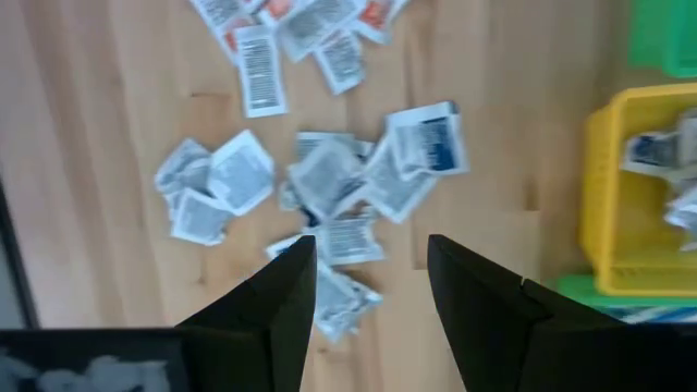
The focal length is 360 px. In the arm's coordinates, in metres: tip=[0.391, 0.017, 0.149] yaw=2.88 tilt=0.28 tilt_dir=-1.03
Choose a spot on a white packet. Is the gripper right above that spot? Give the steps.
White packet: pixel (241, 178)
Where the gripper would land: (405, 184)
Error right in the picture ≈ -0.130 m
Error up in the picture ≈ 0.002 m
Picture right, in the arm's axes = (cos(yaw), sin(yaw)) = (cos(2.88), sin(2.88)) = (-0.966, 0.259)
Picture up, in the arm's axes = (-sin(yaw), cos(yaw)) = (-0.259, -0.966)
Move = error right * picture right + error up * picture up = -0.130 * (-0.966, 0.259) + 0.002 * (-0.259, -0.966) = (0.125, -0.036) m
New position = tip + move = (0.391, 0.017) + (0.125, -0.036) = (0.516, -0.019) m
Distance to move = sqrt(0.125^2 + (-0.036)^2) = 0.130 m
Lined up (within 0.02 m)? 0.130 >= 0.02, so no
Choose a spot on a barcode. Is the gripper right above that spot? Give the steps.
Barcode: pixel (257, 47)
Where the gripper would land: (405, 184)
Error right in the picture ≈ -0.111 m
Error up in the picture ≈ 0.101 m
Picture right, in the arm's axes = (cos(yaw), sin(yaw)) = (cos(2.88), sin(2.88)) = (-0.966, 0.259)
Picture up, in the arm's axes = (-sin(yaw), cos(yaw)) = (-0.259, -0.966)
Move = error right * picture right + error up * picture up = -0.111 * (-0.966, 0.259) + 0.101 * (-0.259, -0.966) = (0.081, -0.126) m
New position = tip + move = (0.391, 0.017) + (0.081, -0.126) = (0.472, -0.109) m
Distance to move = sqrt(0.081^2 + (-0.126)^2) = 0.150 m
Lined up (within 0.02 m)? 0.150 >= 0.02, so no
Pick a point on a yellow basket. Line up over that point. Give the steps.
Yellow basket: pixel (630, 241)
Where the gripper would land: (405, 184)
Error right in the picture ≈ 0.153 m
Error up in the picture ≈ -0.036 m
Picture right, in the arm's axes = (cos(yaw), sin(yaw)) = (cos(2.88), sin(2.88)) = (-0.966, 0.259)
Picture up, in the arm's axes = (-sin(yaw), cos(yaw)) = (-0.259, -0.966)
Move = error right * picture right + error up * picture up = 0.153 * (-0.966, 0.259) + (-0.036) * (-0.259, -0.966) = (-0.138, 0.074) m
New position = tip + move = (0.391, 0.017) + (-0.138, 0.074) = (0.253, 0.091) m
Distance to move = sqrt((-0.138)^2 + 0.074^2) = 0.157 m
Lined up already (within 0.02 m)? 0.157 >= 0.02, so no
